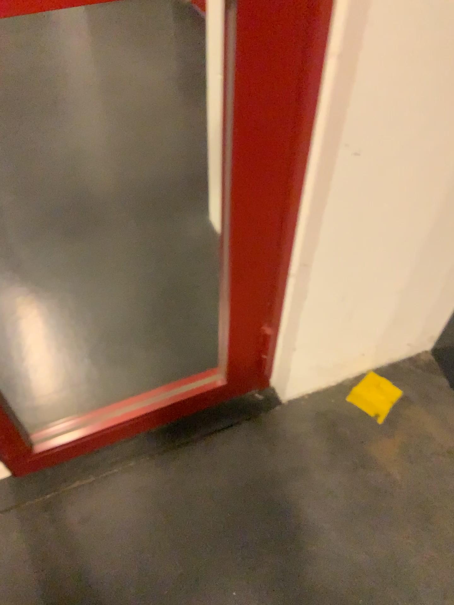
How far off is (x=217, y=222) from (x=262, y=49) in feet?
2.52

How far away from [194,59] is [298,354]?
6.53ft

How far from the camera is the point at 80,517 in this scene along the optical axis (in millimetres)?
1166

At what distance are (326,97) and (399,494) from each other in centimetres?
94

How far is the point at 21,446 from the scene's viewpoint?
47.2 inches

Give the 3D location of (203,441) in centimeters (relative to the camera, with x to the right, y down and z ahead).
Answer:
(-6, 37, 129)

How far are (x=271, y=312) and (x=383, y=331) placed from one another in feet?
1.13

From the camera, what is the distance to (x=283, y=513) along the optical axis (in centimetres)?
118

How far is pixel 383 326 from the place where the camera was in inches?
50.0

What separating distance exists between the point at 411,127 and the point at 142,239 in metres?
1.14

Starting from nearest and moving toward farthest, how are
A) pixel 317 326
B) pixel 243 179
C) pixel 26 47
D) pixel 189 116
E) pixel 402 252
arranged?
pixel 243 179
pixel 402 252
pixel 317 326
pixel 189 116
pixel 26 47

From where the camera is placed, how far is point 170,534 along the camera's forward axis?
1146mm

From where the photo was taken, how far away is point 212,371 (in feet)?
4.30

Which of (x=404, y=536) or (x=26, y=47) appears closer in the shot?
(x=404, y=536)

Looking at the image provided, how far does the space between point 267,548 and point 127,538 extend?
1.02ft

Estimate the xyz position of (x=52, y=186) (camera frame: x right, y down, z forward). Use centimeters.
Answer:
(-67, -42, 195)

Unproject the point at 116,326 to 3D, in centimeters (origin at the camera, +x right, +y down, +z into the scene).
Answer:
(-33, 9, 153)

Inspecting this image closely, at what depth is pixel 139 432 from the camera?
1290mm

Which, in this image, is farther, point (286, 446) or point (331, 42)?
point (286, 446)

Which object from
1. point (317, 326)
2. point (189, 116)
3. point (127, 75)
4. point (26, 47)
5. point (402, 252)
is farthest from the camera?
point (26, 47)

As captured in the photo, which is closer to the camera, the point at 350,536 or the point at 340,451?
the point at 350,536

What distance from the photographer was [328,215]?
2.84 feet

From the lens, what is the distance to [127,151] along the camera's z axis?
2.10m
